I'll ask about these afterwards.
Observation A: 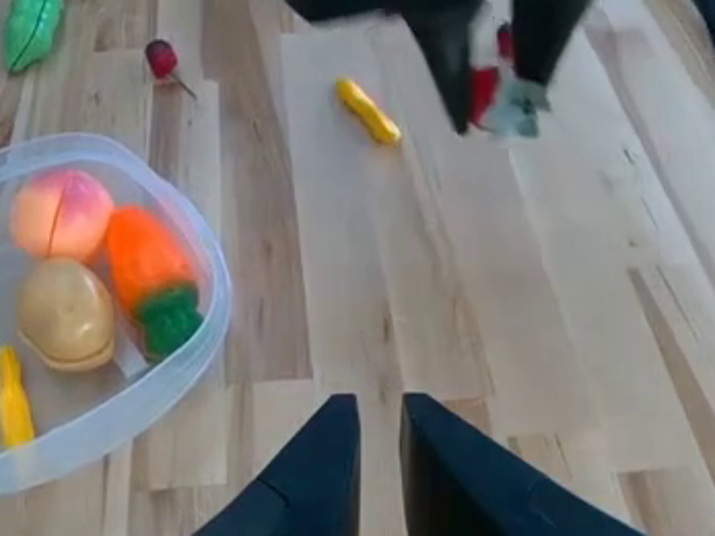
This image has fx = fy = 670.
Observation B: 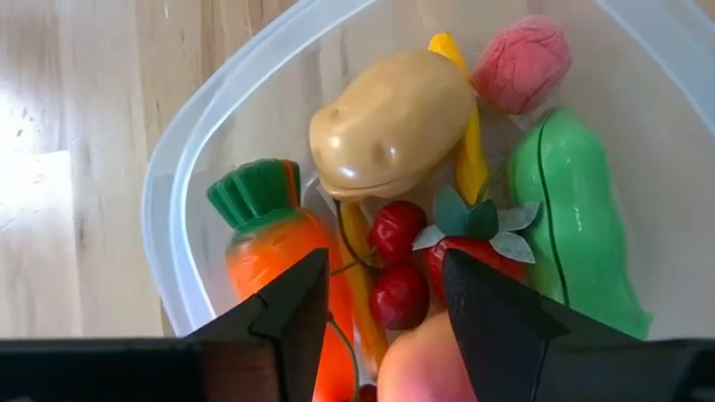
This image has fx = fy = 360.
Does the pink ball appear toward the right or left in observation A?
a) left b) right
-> a) left
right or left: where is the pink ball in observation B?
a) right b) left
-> a) right
